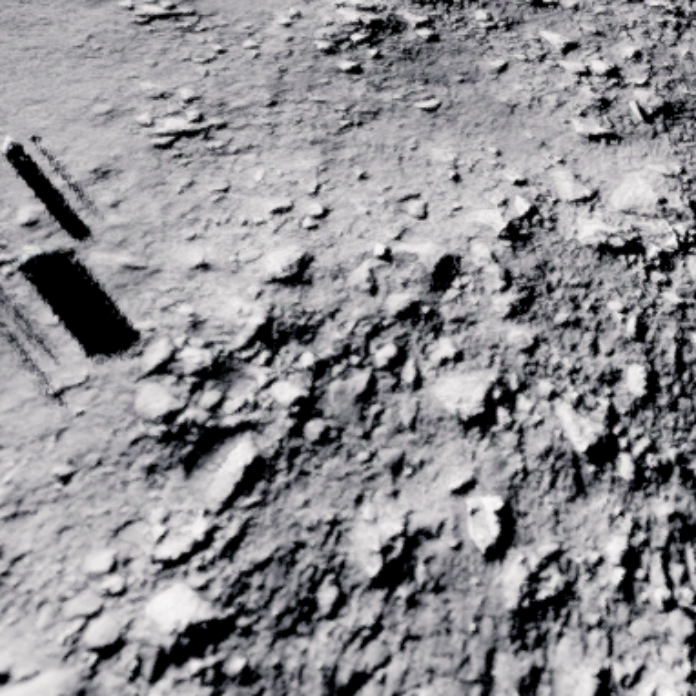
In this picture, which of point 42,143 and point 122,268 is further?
point 42,143

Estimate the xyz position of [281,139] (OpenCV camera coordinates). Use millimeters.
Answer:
(-106, -342, 937)

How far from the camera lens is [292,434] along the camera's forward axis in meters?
0.65

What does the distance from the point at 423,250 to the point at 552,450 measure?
0.33 m

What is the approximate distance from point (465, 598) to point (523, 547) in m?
0.08

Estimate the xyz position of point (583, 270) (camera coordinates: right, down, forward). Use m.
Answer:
(0.36, -0.12, 0.85)

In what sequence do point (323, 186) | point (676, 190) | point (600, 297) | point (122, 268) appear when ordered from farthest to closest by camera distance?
point (676, 190)
point (323, 186)
point (600, 297)
point (122, 268)

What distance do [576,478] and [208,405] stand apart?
416mm

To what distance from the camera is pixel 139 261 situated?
0.76m

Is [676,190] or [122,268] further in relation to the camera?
[676,190]

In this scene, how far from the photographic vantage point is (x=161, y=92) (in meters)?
0.97

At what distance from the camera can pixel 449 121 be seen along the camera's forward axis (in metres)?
1.03

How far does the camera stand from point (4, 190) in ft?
2.62

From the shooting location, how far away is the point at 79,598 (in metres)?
0.54

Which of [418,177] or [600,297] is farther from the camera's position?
[418,177]

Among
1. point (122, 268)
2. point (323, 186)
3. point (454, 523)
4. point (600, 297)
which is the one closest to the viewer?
point (454, 523)

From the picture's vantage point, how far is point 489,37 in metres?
1.26

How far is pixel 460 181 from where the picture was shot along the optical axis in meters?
0.94

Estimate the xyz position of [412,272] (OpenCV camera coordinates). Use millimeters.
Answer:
(93, -108, 805)

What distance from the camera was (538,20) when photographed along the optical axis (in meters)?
1.35

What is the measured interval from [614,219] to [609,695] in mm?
697

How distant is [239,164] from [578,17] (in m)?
1.10

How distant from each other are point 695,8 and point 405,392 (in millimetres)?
1723
